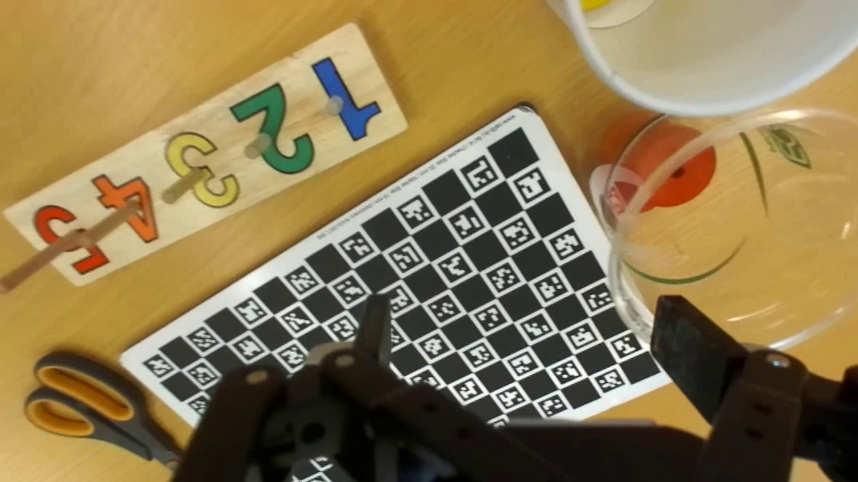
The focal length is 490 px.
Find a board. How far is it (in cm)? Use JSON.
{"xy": [332, 71], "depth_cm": 22.6}
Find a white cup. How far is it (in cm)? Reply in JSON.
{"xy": [707, 57], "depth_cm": 17.5}
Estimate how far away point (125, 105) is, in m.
0.244
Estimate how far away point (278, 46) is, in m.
0.231
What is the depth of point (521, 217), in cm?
26.4
